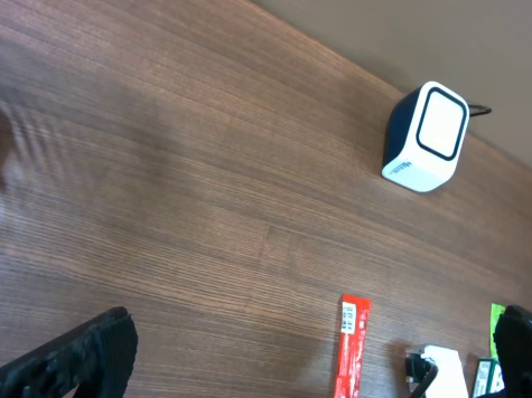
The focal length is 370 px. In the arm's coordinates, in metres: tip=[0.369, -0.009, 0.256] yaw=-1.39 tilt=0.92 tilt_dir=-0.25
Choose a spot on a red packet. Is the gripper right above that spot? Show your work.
Red packet: pixel (355, 304)
Where the gripper would land: (167, 327)
Error right in the picture: about 0.200 m
Error up in the picture: about 0.028 m
Picture right, in the arm's axes = (cos(yaw), sin(yaw)) = (cos(-1.39), sin(-1.39)) = (0.180, -0.984)
Picture up, in the arm's axes = (-sin(yaw), cos(yaw)) = (0.984, 0.180)
Move = error right * picture right + error up * picture up = 0.200 * (0.180, -0.984) + 0.028 * (0.984, 0.180) = (0.064, -0.192) m
Goal = tip + move = (0.369, -0.009) + (0.064, -0.192) = (0.433, -0.201) m
Distance to move = sqrt(0.064^2 + (-0.192)^2) = 0.202 m
Lined up (within 0.02 m)? 0.202 >= 0.02, so no
